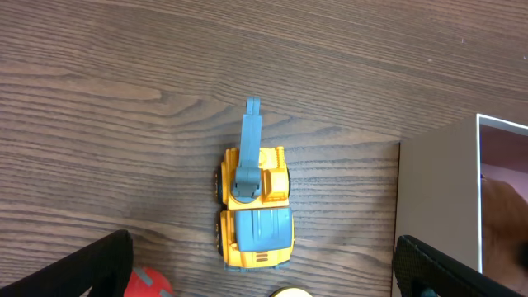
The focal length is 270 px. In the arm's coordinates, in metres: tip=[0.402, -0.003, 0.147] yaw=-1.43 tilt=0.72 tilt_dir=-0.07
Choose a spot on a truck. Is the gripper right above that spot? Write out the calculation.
Truck: at (251, 198)
Spot straight below the gripper: (240, 231)
Error right in the image ≈ 0.008 m
Error up in the image ≈ 0.023 m
Image right, in the arm's axes = (cos(yaw), sin(yaw)) = (cos(-1.43), sin(-1.43)) = (0.140, -0.990)
Image up, in the arm's axes = (-sin(yaw), cos(yaw)) = (0.990, 0.140)
Move = error right × image right + error up × image up = 0.008 × (0.140, -0.990) + 0.023 × (0.990, 0.140) = (0.024, -0.005) m
Goal = tip + move = (0.402, -0.003) + (0.024, -0.005) = (0.426, -0.008) m
Length of the move = √(0.024² + (-0.005)²) = 0.025 m
Lined up (within 0.02 m)? 0.025 ≥ 0.02, so no
